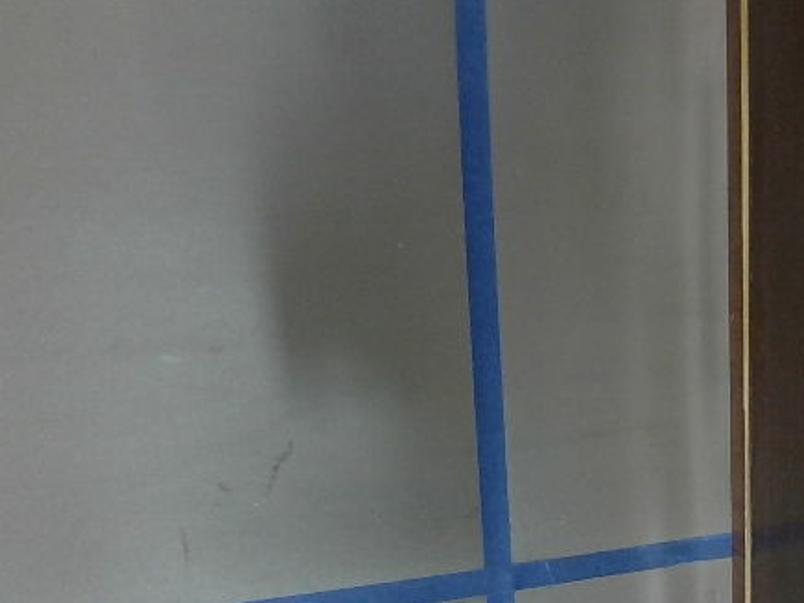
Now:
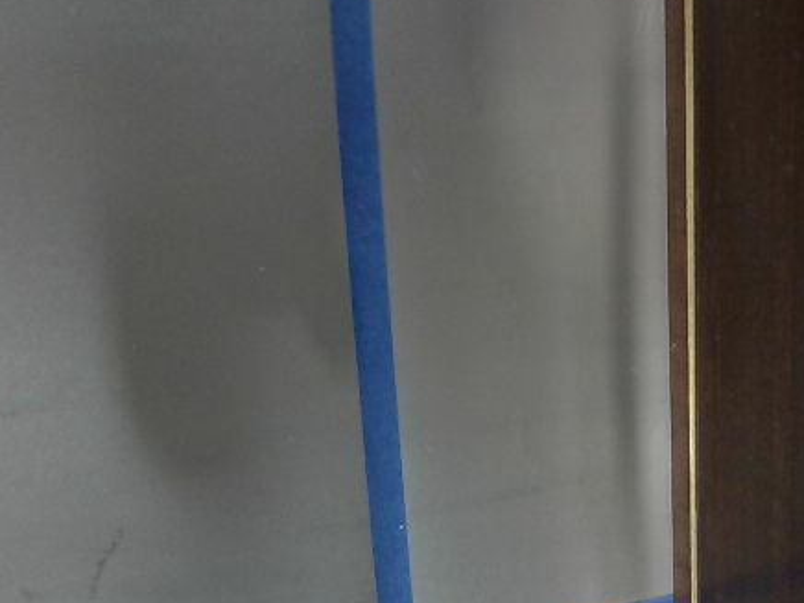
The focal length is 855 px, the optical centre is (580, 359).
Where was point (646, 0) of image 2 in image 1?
[710, 28]
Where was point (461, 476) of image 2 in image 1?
[551, 418]
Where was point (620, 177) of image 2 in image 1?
[687, 174]
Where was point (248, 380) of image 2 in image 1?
[386, 332]
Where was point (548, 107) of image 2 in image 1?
[627, 117]
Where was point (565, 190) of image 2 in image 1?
[640, 185]
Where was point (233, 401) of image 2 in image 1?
[375, 347]
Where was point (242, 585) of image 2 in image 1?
[378, 494]
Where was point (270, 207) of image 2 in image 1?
[407, 197]
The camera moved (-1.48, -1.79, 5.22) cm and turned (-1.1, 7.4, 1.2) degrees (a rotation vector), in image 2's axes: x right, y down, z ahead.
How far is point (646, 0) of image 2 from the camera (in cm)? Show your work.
Match in image 1: (710, 28)
Lens distortion: small
With the camera's turn undone = (710, 28) rotated by (1.1, -7.4, -1.2) degrees = (592, 11)
Shift in x = 592 − 646 = -54 px
Pixels from centre = 592 − 580 = 12 px
Depth = (focal length × move right − pixels from centre × move ahead) ÷ shift = (855 × (-1.48) − 12 × 5.22) ÷ (-54) = (-1265.4 − 62.64) ÷ (-54) = -1328.04 ÷ (-54) = 24.6 cm
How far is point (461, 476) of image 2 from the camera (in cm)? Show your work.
Match in image 1: (551, 418)
Lens distortion: small
With the camera's turn undone = (551, 418) rotated by (1.1, -7.4, -1.2) degrees = (441, 404)
Shift in y = 404 − 476 = -72 px
Pixels from centre = 404 − 359 = 45 px
Depth = (focal length × move down − pixels from centre × move ahead) ÷ shift = (855 × (-1.79) − 45 × 5.22) ÷ (-72) = (-1530.45 − 234.9) ÷ (-72) = -1765.35 ÷ (-72) = 24.5 cm
